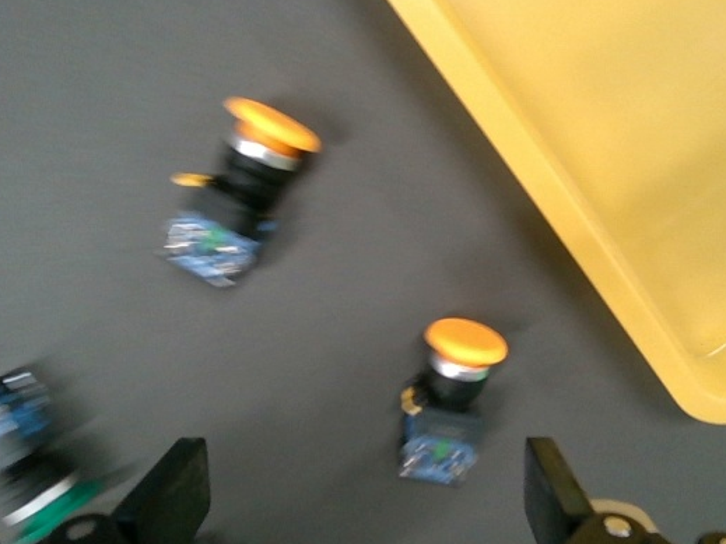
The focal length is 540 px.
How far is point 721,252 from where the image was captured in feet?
0.881

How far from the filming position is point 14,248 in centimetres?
26.7

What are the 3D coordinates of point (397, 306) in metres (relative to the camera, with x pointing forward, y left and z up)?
(0.277, -0.018, -0.018)

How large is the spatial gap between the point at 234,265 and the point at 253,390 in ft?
0.258

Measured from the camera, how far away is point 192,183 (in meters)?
0.236

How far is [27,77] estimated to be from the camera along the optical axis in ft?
0.812

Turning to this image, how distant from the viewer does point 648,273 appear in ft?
0.889

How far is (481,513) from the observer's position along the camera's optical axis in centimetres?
31.0

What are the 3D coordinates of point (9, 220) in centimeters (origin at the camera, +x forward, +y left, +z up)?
(26.4, 16.8, 2.5)

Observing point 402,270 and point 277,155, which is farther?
point 402,270

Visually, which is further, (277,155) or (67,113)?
(67,113)

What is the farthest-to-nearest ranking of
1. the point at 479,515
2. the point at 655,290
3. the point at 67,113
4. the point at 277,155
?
1. the point at 479,515
2. the point at 655,290
3. the point at 67,113
4. the point at 277,155

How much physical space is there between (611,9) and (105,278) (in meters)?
0.271

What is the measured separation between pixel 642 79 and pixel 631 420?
18.2 centimetres

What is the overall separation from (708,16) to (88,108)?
0.288 metres

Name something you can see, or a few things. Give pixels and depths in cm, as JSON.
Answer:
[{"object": "tray", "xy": [641, 95], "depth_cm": 24.7}]

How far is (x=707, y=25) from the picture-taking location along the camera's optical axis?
239mm

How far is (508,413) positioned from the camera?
11.55 inches
